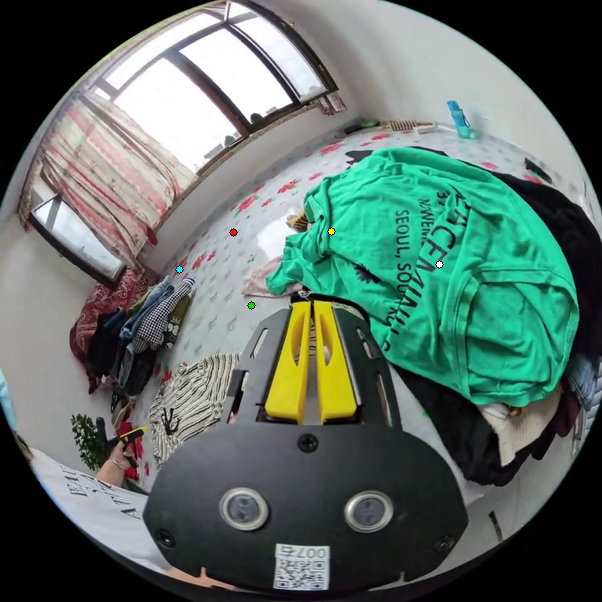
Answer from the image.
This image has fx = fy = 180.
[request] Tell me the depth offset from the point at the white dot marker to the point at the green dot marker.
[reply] 14.3 inches.
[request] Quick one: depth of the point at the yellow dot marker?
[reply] 14.7 inches.
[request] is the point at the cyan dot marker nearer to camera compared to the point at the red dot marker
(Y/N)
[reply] N.
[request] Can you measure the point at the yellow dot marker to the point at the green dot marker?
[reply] 13.6 inches.
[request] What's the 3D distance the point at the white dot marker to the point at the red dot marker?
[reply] 40.2 inches.
